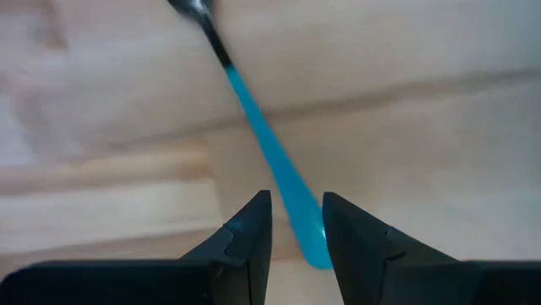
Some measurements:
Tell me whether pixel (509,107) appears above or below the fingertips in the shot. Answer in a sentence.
In the shot, pixel (509,107) is above the fingertips.
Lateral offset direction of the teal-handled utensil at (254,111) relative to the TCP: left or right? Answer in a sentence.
The side of the gripper that the teal-handled utensil at (254,111) is on is the left.
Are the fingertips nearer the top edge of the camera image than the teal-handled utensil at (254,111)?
No.
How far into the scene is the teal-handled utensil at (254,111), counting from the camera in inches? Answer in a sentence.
From the viewpoint of this photo, the teal-handled utensil at (254,111) is 4.5 in away.
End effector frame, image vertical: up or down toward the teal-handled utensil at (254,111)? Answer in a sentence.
Seen from the hand camera, aiming at the teal-handled utensil at (254,111) calls for a shift up.
